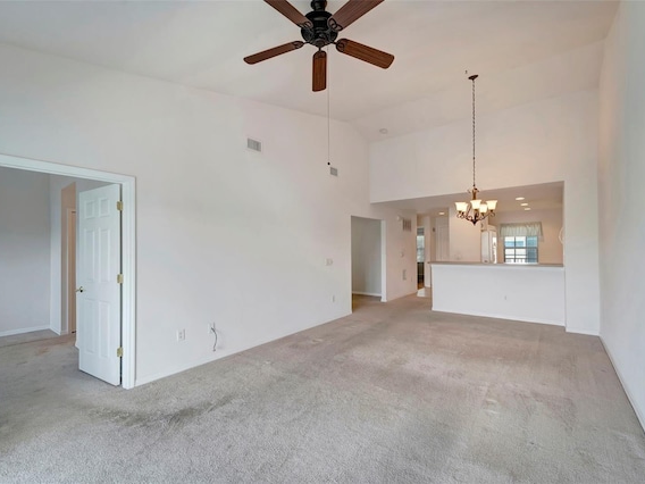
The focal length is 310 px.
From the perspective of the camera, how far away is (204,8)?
8.27ft

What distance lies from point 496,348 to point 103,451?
4254 mm

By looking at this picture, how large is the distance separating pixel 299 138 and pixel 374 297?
4.87 m

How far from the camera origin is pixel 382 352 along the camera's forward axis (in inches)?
156

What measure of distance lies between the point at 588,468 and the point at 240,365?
3172 mm

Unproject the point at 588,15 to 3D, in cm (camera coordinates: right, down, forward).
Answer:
(277, -236, 312)

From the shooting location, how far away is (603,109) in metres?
3.97

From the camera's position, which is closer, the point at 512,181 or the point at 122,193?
the point at 122,193

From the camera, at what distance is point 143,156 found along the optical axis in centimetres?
329

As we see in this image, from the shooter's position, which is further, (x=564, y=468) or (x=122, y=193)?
(x=122, y=193)

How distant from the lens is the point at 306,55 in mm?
3388

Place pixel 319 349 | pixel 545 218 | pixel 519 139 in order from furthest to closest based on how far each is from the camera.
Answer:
pixel 545 218, pixel 519 139, pixel 319 349

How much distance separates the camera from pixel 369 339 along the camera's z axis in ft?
15.0

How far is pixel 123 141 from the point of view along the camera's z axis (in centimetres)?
314

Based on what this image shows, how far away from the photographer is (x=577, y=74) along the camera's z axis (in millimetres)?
4264

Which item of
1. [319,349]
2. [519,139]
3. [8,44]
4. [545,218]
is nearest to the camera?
[8,44]

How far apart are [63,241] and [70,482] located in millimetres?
4529

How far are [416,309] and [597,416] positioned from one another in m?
4.10

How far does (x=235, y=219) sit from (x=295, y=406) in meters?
2.39

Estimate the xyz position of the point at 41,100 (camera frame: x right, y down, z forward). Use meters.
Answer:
(-2.33, -1.18, 2.67)

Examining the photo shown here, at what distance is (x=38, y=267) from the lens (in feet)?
17.5

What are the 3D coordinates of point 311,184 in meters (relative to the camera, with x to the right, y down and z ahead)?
(-0.18, -0.98, 5.29)

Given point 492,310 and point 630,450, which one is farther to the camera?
point 492,310
